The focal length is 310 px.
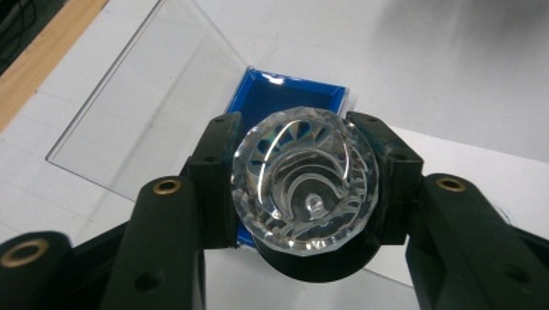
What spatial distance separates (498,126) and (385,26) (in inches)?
4.96

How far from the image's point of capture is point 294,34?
0.287 metres

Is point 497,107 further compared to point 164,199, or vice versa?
point 497,107

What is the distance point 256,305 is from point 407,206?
14.3 centimetres

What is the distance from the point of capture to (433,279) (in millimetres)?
70

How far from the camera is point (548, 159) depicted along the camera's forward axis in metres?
0.197

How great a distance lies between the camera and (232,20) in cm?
31.2

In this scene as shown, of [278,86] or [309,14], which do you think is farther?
[309,14]

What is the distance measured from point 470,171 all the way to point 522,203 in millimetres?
34

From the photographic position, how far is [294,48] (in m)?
0.280

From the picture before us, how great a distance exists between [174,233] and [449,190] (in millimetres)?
64

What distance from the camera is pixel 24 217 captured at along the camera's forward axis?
254 mm

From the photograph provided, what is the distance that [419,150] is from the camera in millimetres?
216

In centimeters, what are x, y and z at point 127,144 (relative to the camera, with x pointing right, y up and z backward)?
(-12.7, 0.9, -26.7)

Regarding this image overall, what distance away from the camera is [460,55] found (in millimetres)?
244

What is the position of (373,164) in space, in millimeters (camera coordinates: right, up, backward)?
(28, -3, -86)
